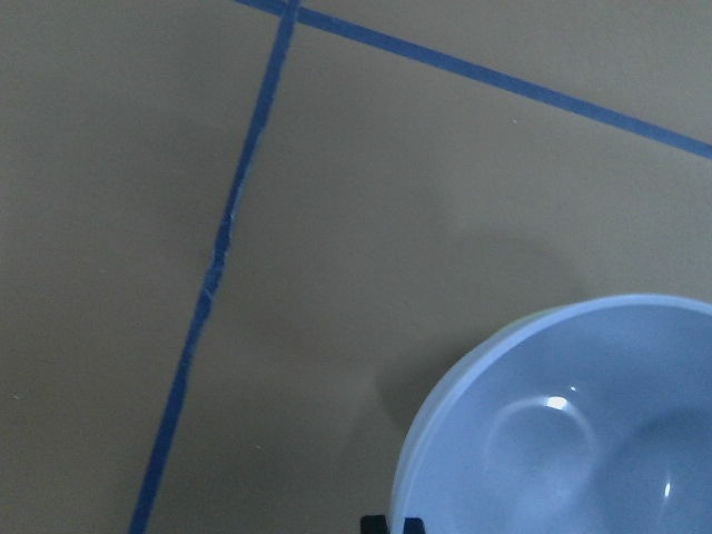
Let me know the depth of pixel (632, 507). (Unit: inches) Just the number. 8.8
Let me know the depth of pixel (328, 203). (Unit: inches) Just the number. 12.2
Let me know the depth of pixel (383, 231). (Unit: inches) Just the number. 12.4
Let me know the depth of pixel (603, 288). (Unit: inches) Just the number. 13.0
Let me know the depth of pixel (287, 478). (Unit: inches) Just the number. 12.1
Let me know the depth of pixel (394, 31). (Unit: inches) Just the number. 12.5
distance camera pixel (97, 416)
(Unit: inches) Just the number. 11.6
